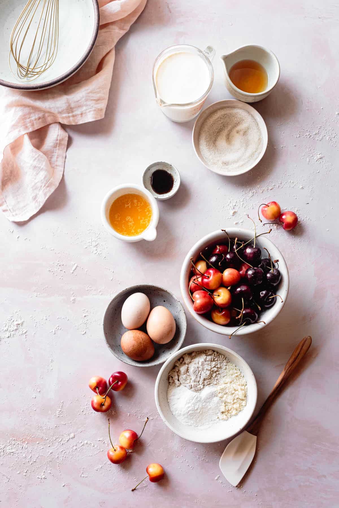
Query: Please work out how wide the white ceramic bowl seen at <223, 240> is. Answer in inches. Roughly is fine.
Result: I'd estimate 6 in.
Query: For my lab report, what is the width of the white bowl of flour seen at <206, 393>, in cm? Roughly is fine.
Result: Maybe 15 cm.
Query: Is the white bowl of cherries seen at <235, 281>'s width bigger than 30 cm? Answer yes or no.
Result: No.
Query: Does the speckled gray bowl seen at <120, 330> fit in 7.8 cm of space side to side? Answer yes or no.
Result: No.
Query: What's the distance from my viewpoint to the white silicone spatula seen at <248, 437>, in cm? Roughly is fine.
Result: Approximately 85 cm.
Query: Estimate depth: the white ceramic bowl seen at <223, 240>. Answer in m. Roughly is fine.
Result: 0.80 m from the camera.
